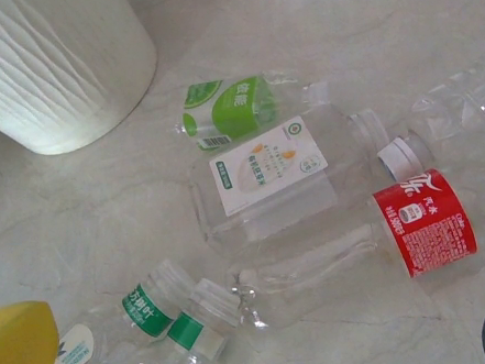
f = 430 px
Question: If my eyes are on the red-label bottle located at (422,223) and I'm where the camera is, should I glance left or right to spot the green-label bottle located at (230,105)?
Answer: left

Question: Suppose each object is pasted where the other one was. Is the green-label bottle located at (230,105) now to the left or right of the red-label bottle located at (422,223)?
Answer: right

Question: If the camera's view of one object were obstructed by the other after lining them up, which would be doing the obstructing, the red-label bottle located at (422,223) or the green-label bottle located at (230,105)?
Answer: the red-label bottle

